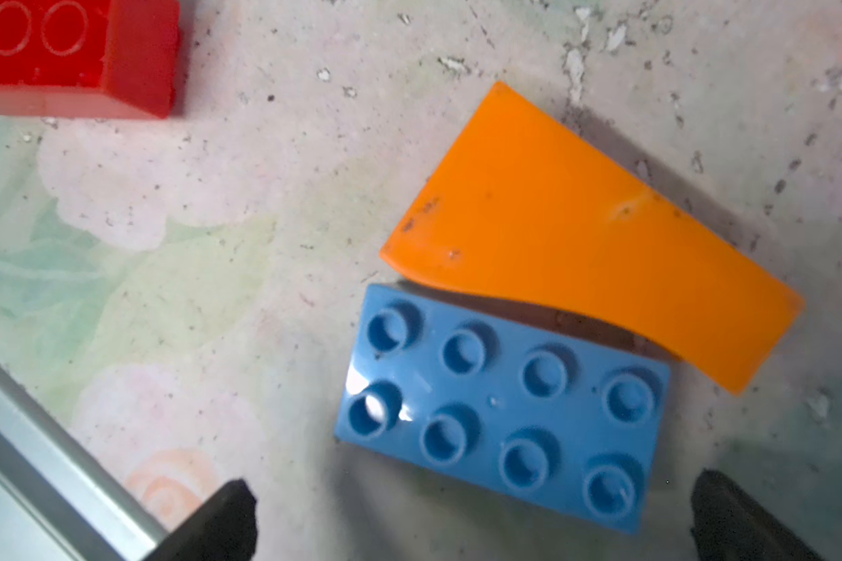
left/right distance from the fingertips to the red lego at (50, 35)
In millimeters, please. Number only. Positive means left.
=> 103
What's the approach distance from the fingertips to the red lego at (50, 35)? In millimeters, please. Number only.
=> 58
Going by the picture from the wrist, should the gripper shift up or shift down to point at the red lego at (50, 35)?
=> up
